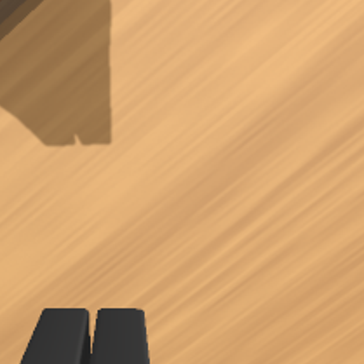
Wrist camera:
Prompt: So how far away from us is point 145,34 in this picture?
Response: That's 161 millimetres.

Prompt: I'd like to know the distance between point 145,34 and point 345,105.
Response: My estimate is 43 millimetres.

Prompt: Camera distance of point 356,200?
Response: Somewhere near 182 millimetres.

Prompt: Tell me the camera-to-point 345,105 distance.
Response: That's 171 millimetres.

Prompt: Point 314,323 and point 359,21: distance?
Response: approx 72 millimetres

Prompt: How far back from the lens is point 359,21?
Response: Approximately 163 millimetres.

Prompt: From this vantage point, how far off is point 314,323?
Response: The camera is 197 millimetres from point 314,323.

